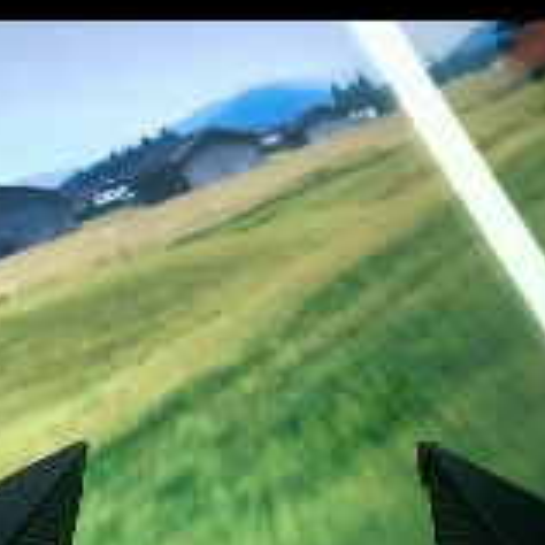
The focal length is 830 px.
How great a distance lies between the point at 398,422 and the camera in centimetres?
51.4

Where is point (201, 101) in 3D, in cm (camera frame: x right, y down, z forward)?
(-4.7, -11.4, 55.9)

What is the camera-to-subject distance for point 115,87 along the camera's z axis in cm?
54.4

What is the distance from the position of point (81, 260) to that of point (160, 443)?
0.120 m

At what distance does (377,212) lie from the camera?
1.857ft

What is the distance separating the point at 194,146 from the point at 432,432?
23.8cm

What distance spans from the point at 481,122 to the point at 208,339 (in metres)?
0.271

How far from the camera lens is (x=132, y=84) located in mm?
549

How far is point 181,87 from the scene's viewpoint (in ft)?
1.831

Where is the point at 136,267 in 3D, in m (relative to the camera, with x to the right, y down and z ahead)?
(-0.083, -0.003, 0.502)

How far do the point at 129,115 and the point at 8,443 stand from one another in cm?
22.4

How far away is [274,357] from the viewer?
1.659 ft

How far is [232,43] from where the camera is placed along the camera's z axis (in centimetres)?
58.5

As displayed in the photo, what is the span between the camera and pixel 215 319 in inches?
19.83

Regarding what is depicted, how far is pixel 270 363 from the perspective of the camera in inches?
19.82

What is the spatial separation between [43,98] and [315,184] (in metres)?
0.185

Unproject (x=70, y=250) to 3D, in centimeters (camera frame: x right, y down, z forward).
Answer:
(-12.1, -1.4, 49.4)

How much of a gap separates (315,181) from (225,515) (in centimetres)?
22.9
